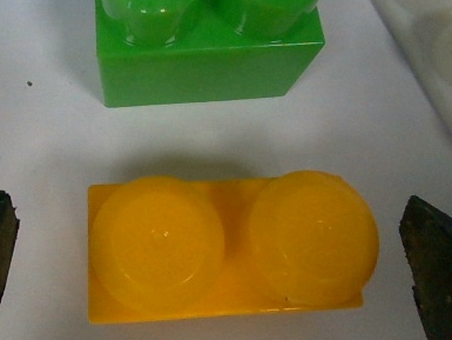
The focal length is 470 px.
Aiming the tool tip at the yellow block at [231, 245] without moving forward requires 5 millimetres right and 7 millimetres down.
From where the picture was taken, the yellow block at [231, 245] is about 102 millimetres away.
